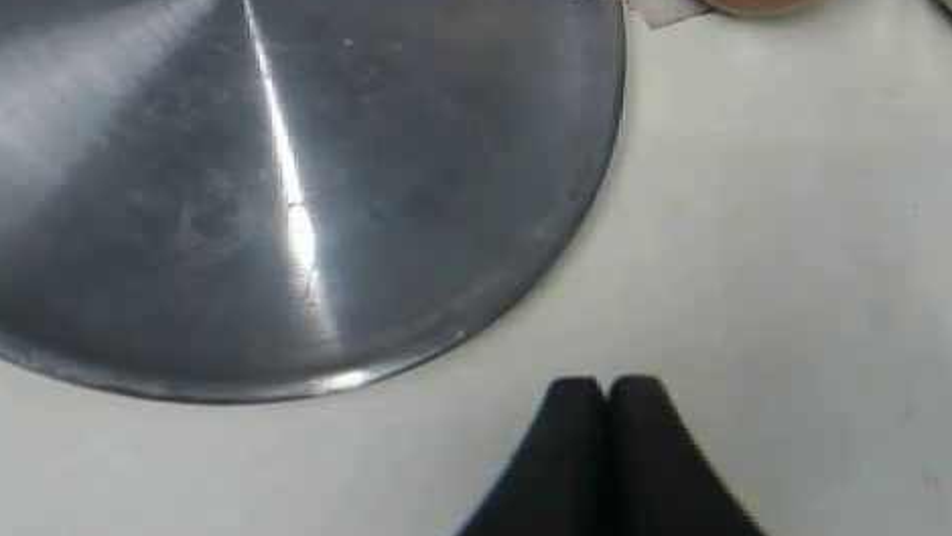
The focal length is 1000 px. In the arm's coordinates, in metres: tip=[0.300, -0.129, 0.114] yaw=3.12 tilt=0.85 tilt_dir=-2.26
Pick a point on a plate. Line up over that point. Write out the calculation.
Plate: at (252, 53)
Going straight down, the gripper lands at: (275, 461)
Gap right in the image ~ -0.013 m
Gap up in the image ~ 0.091 m
Image right, in the arm's axes = (cos(yaw), sin(yaw)) = (cos(3.12), sin(3.12)) = (-1.000, 0.022)
Image up, in the arm's axes = (-sin(yaw), cos(yaw)) = (-0.022, -1.000)
Move = gap right * image right + gap up * image up = -0.013 * (-1.000, 0.022) + 0.091 * (-0.022, -1.000) = (0.011, -0.091) m
Goal = tip + move = (0.300, -0.129) + (0.011, -0.091) = (0.311, -0.220) m
Length of the move = sqrt(0.011**2 + (-0.091)**2) = 0.092 m
Lined up to begin with (within 0.02 m)? 0.092 >= 0.02, so no
